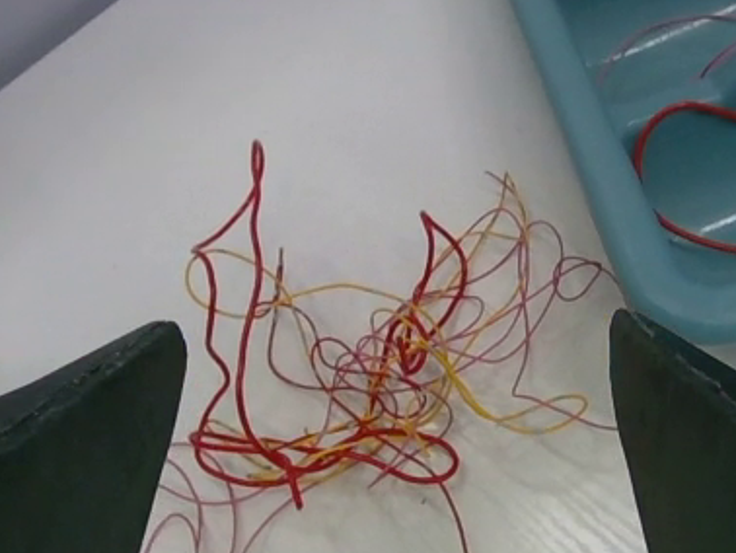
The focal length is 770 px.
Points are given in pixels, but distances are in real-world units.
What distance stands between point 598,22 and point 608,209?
0.636 ft

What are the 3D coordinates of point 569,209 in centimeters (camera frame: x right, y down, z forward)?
(10.2, -3.4, 38.3)

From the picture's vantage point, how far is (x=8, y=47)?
64.2 cm

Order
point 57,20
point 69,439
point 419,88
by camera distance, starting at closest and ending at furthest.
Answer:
point 69,439 < point 419,88 < point 57,20

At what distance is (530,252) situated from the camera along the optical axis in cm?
37.7

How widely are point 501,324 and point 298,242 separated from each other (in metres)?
0.13

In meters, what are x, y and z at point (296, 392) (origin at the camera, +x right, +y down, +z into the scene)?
(-0.034, 0.055, 0.378)

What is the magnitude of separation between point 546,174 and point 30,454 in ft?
1.12

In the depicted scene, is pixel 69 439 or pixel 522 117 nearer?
pixel 69 439

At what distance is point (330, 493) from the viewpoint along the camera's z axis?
13.53 inches

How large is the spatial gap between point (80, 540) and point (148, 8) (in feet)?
1.93

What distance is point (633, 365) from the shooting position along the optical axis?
0.13 m

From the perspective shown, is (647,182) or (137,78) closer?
(647,182)

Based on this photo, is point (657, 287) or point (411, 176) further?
point (411, 176)

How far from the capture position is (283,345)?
396mm

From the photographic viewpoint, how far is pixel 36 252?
0.50m

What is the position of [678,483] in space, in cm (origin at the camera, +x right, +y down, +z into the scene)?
(4.5, 3.0, 10.9)

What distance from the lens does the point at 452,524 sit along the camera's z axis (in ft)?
1.04

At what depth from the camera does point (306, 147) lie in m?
0.47

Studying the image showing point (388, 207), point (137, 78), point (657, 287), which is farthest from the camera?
point (137, 78)

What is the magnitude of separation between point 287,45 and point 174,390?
42.9 cm

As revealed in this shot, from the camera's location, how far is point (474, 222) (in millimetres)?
398

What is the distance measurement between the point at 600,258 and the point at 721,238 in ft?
0.18
